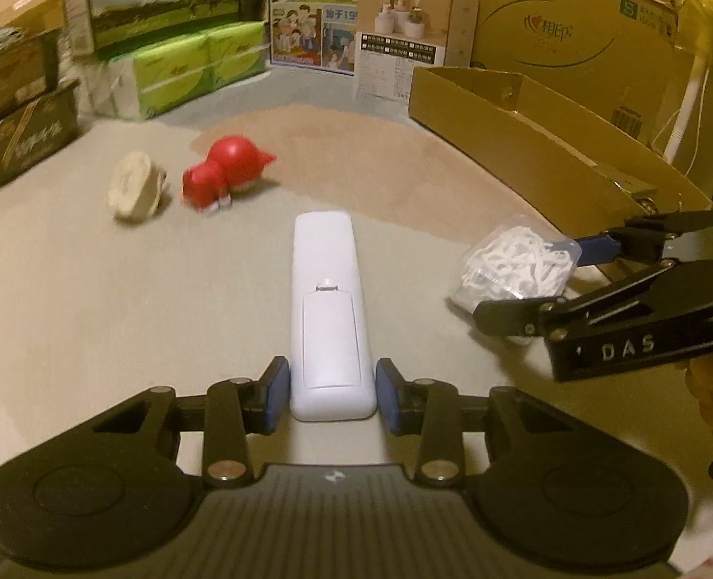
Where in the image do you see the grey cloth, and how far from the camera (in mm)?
(75,310), 178 mm

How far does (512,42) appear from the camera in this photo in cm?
41.2

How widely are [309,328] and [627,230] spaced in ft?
0.669

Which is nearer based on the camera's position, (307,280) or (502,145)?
(307,280)

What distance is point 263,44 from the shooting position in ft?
1.597

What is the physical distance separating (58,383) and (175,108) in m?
0.404

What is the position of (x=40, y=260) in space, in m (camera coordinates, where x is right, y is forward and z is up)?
(-0.243, 0.202, 0.020)

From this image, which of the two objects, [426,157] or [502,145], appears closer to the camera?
[502,145]

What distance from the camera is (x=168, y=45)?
34.7 centimetres

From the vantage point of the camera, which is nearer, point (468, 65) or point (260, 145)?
point (260, 145)

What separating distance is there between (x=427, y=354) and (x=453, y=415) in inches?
4.00

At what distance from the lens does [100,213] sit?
244mm

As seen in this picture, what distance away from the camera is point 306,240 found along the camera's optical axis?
215 millimetres

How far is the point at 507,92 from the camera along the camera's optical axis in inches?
17.37

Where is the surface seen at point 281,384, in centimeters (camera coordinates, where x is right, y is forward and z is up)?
(-2.7, 12.8, -3.5)

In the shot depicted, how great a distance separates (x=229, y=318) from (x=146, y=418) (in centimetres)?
11.8

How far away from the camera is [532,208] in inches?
11.33

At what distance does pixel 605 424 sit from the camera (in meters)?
0.157
